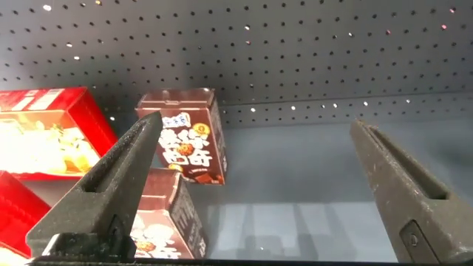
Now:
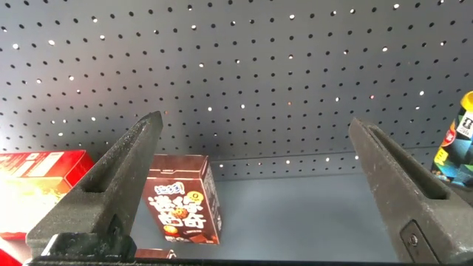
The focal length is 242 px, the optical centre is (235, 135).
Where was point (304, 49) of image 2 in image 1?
out of view
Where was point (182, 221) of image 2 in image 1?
[187, 158]
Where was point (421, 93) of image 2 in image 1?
[442, 29]
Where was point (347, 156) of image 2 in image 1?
[356, 102]
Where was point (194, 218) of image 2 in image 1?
[199, 155]
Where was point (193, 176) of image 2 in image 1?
[199, 106]
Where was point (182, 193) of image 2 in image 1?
[188, 125]
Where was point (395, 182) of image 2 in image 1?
on the gripper
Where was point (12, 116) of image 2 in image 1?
[7, 53]
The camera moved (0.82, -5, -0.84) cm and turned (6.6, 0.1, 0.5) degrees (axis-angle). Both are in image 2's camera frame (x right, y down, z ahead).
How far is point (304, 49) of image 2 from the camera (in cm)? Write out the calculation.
Match in image 1: out of view, so can't triangulate
Depth by eye: about 33.1 cm
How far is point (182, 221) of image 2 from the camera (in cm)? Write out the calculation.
Match in image 1: (187, 158)
Lens distortion: small
Without the rotation = (187, 158) rotated by (-6.6, -0.1, -0.5) degrees = (186, 187)
Parallax in y = 187 - 221 = -34 px
Pixels from centre = 187 - 135 = 52 px
Depth = (focal length * move down - pixels from centre * move ahead) / parallax = (242 * (-5) - 52 * (-0.84)) / (-34) = (-1210 - (-43.68)) / (-34) = -1166.32 / (-34) = 34.3 cm
